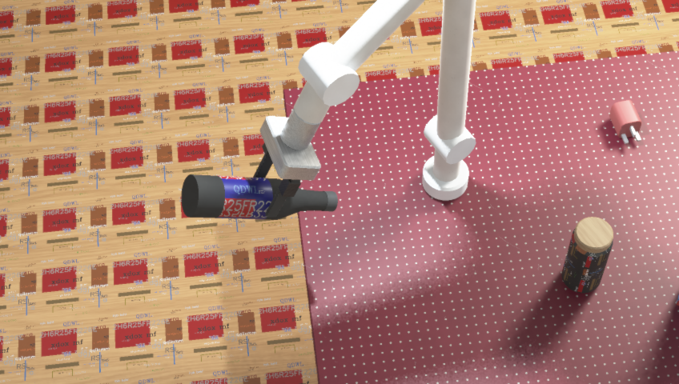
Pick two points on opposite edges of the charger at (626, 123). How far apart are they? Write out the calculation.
Physical size ≈ 6.3 cm
Endpoints: (618, 102), (632, 136)
Size in pixels = √((632 − 618)² + (136 − 102)²) = 37 px
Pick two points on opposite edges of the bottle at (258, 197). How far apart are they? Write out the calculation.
Physical size ≈ 23.6 cm
Endpoints: (181, 195), (337, 201)
Size in pixels = √((337 − 181)² + (201 − 195)²) = 156 px
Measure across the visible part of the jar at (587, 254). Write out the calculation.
Physical size ≈ 6.0 cm
Endpoints: (568, 248), (607, 261)
Size in pixels = √((607 − 568)² + (261 − 248)²) = 41 px
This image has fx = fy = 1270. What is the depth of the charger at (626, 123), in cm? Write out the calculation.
Depth = focal length × physical size ÷ size in pixels = 1270 × 6.3 ÷ 37 = 216.2 cm
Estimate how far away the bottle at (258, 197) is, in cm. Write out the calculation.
Depth = focal length × physical size ÷ size in pixels = 1270 × 23.6 ÷ 156 = 192.1 cm
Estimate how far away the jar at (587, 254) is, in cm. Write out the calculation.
Depth = focal length × physical size ÷ size in pixels = 1270 × 6.0 ÷ 41 = 185.9 cm
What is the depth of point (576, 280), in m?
1.962
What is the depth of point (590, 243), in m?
1.885
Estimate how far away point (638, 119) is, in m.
2.130
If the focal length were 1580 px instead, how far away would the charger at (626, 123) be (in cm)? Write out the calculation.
Depth = focal length × physical size ÷ size in pixels = 1580 × 6.3 ÷ 37 = 269.0 cm
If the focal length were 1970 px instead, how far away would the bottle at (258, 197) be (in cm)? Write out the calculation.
Depth = focal length × physical size ÷ size in pixels = 1970 × 23.6 ÷ 156 = 298.0 cm
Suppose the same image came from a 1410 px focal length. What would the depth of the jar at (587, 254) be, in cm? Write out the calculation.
Depth = focal length × physical size ÷ size in pixels = 1410 × 6.0 ÷ 41 = 206.3 cm
